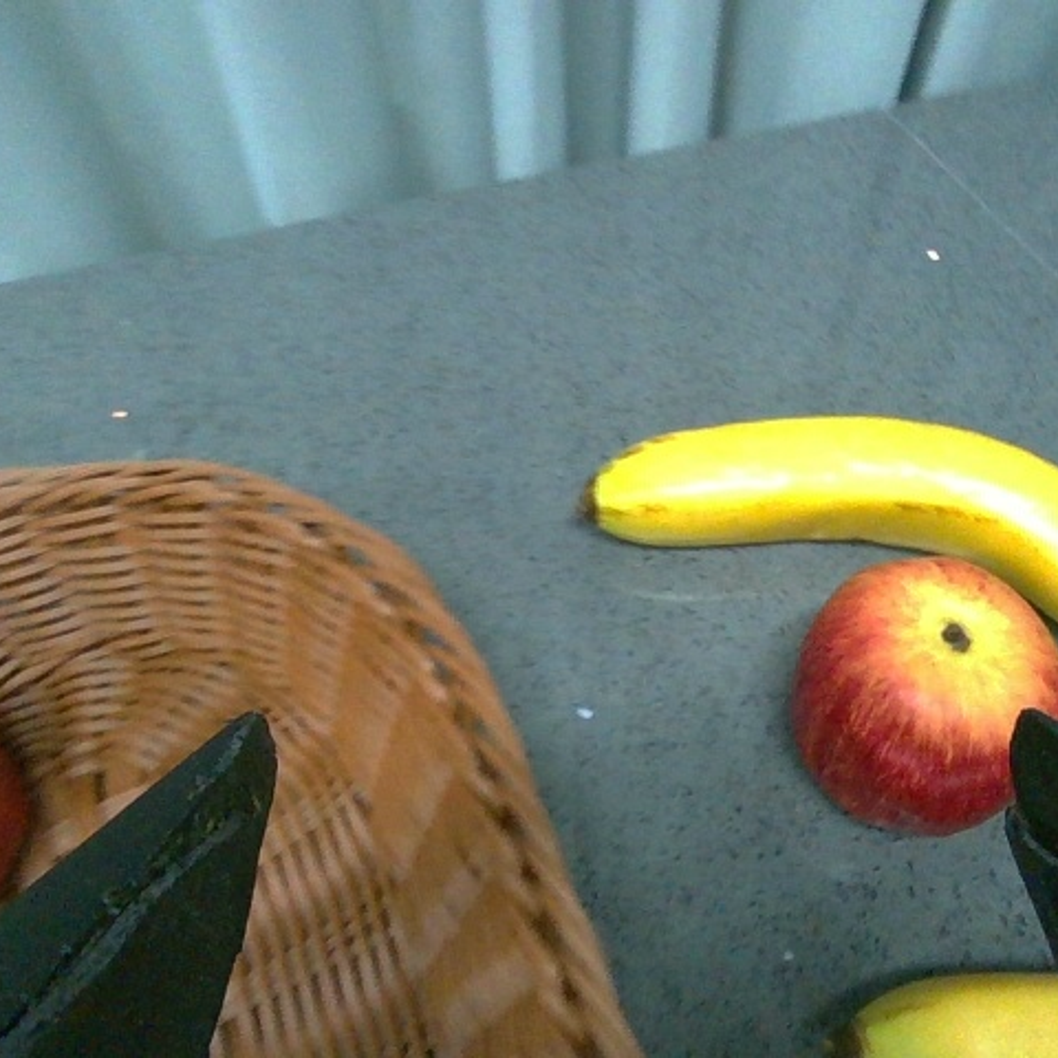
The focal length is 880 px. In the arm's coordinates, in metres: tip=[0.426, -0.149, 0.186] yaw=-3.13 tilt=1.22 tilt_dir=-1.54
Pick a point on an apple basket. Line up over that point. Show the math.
Apple basket: pixel (111, 607)
Where the gripper would land: (600, 956)
Gap right in the image ~ -0.145 m
Gap up in the image ~ 0.107 m
Image right, in the arm's axes = (cos(yaw), sin(yaw)) = (cos(-3.13), sin(-3.13)) = (-1.000, -0.012)
Image up, in the arm's axes = (-sin(yaw), cos(yaw)) = (0.012, -1.000)
Move = gap right * image right + gap up * image up = -0.145 * (-1.000, -0.012) + 0.107 * (0.012, -1.000) = (0.146, -0.105) m
Target = tip + move = (0.426, -0.149) + (0.146, -0.105) = (0.572, -0.254) m
Distance to move = sqrt(0.146**2 + (-0.105)**2) = 0.180 m
Already lined up (within 0.02 m)? 0.180 >= 0.02, so no
